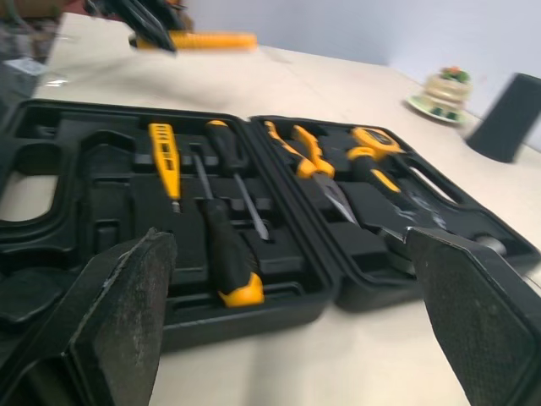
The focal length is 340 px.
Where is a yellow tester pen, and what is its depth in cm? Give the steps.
Pixel: (164, 145)
Edges: (158, 169), (179, 165)
Apparent size = √((179 − 158)² + (169 − 165)²) = 21 px
Actual size ≈ 1.6 cm
Depth = focal length × actual size / apparent size = 340 × 1.6 / 21 = 25.9 cm
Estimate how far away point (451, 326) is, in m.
0.076
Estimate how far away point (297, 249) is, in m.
0.214
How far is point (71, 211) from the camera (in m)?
0.191
